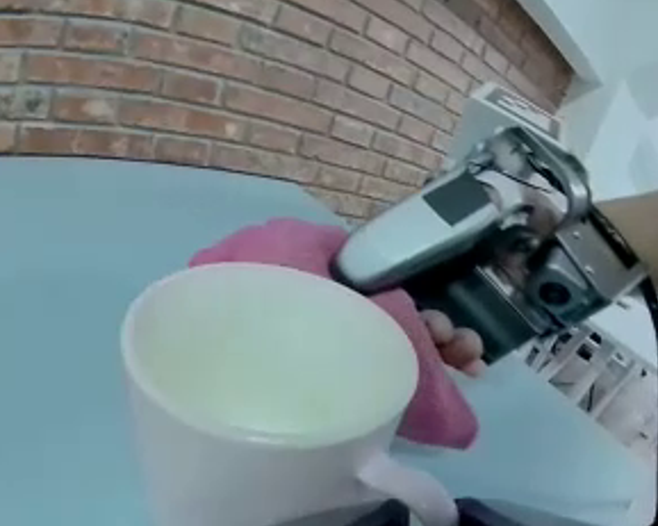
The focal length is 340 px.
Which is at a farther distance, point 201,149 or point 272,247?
point 201,149

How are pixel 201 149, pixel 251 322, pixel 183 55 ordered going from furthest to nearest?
1. pixel 201 149
2. pixel 183 55
3. pixel 251 322

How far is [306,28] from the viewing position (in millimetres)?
658

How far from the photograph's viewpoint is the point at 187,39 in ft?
1.920

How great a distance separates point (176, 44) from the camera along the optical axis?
58.1 cm

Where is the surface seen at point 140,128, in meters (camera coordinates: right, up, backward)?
(-0.346, 0.247, -0.617)

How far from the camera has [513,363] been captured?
288 mm

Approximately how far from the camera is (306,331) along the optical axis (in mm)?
117

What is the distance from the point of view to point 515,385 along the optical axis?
25.3 centimetres

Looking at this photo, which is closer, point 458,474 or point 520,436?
point 458,474

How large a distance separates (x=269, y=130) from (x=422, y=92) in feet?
1.297

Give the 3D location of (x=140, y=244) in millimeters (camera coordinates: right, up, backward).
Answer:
(-189, 22, -344)

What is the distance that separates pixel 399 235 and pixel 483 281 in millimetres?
75

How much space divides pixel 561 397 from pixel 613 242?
0.545 ft

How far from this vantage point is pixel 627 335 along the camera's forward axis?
0.546m

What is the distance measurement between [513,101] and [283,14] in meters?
0.611

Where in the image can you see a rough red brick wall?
(21, 7)

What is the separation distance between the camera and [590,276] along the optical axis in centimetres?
14.2
